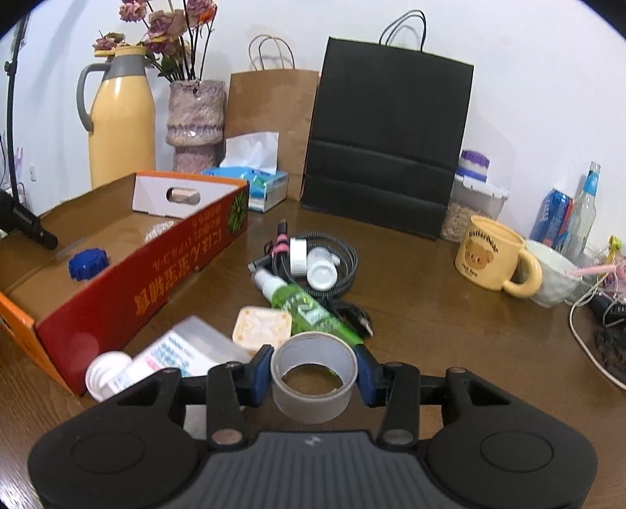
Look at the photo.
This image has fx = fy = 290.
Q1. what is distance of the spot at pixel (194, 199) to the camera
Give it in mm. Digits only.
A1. 421

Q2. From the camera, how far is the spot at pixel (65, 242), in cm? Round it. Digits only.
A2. 30

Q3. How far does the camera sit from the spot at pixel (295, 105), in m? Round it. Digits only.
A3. 0.49

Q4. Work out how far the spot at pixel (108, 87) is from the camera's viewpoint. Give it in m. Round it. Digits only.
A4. 0.33

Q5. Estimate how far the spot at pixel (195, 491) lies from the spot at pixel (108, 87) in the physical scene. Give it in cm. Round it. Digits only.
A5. 58

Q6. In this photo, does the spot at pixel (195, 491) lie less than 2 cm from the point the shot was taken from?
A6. No.

